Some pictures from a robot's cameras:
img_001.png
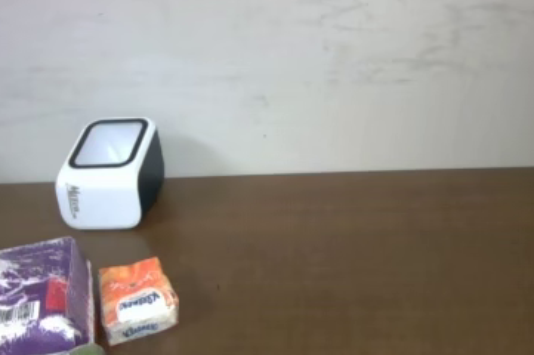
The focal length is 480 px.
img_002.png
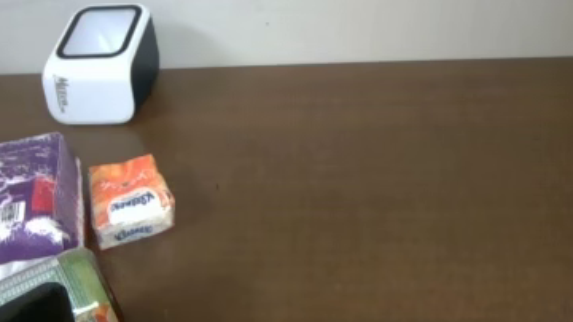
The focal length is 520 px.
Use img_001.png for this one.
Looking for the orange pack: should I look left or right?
left
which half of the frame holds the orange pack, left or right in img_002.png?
left
